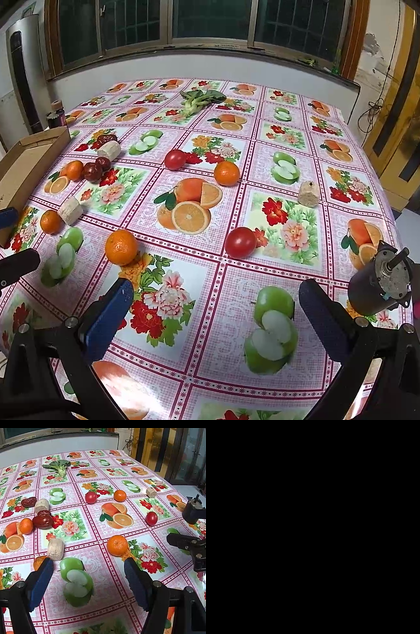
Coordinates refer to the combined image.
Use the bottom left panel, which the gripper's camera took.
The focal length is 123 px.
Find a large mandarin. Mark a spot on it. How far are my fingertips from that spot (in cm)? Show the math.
Where the fingertips would meet: at (88, 559), depth ≈ 13.1 cm
Large mandarin: at (117, 542), depth ≈ 19.9 cm
Forward = object depth − fingertip depth = 19.9 − 13.1 = 6.8 cm
Right of the fingertips ≈ 4.9 cm
Down from the fingertips ≈ -0.9 cm
Total distance = √(forward² + right² + down²) = √(6.8² + 4.9² + (-0.9)²) = 8.4 cm
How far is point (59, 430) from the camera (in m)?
1.01
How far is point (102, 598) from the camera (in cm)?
16.0
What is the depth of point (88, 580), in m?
0.18
